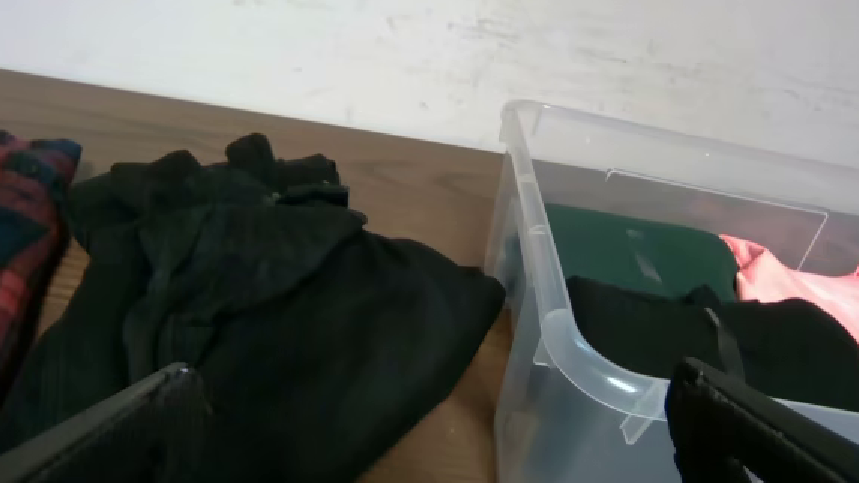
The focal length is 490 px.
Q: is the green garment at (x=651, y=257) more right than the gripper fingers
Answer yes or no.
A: Yes
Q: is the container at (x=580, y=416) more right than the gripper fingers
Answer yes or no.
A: Yes
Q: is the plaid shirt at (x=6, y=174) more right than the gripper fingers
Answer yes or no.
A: No
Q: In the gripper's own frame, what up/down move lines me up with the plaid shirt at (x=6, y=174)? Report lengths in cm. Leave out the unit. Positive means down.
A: 4.6
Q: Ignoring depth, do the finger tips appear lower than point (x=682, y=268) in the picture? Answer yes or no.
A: Yes
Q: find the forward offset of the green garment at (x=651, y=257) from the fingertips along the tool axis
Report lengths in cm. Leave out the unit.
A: 22.0
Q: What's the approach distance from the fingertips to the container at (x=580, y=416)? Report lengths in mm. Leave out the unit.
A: 56
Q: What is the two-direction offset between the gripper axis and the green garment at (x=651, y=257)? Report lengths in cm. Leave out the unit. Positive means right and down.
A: (15.7, 10.3)
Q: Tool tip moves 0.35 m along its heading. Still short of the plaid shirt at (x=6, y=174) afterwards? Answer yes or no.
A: No
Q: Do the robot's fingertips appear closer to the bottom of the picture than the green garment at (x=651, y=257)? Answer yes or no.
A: Yes
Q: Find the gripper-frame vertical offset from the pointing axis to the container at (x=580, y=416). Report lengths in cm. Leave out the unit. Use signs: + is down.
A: 7.2
